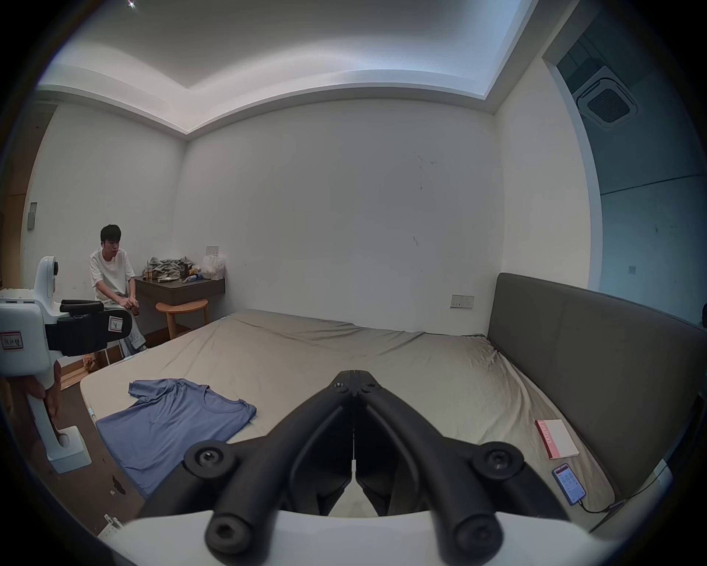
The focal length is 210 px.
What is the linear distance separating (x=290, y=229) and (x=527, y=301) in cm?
165.7

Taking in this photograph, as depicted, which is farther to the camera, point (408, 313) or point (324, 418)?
point (408, 313)

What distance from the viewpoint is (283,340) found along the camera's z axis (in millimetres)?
1163

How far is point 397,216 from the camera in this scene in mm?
1389

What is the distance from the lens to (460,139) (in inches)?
47.68

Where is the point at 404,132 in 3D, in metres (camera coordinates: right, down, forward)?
(0.388, -1.140, 1.288)

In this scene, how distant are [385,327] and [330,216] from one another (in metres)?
0.904

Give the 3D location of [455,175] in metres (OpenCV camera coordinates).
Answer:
(0.734, -0.779, 1.268)

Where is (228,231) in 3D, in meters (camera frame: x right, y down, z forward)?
(-1.129, -0.469, 1.649)

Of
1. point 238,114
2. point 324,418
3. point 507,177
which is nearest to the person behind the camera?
point 324,418

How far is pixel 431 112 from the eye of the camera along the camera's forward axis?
3.992 feet

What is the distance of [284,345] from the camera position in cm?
110.4

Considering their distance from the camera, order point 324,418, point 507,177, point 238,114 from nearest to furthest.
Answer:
point 324,418 < point 507,177 < point 238,114

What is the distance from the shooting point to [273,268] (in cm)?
160.1

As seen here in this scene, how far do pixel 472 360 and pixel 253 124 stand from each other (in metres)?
2.624

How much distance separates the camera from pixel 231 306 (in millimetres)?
1739

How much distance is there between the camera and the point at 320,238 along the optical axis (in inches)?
59.27

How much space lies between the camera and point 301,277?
1567 millimetres

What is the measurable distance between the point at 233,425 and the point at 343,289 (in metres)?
1.150

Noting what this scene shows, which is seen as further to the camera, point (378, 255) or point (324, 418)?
point (378, 255)

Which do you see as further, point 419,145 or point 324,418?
point 419,145

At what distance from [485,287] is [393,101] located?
163.6cm

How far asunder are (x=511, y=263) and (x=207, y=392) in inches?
71.32
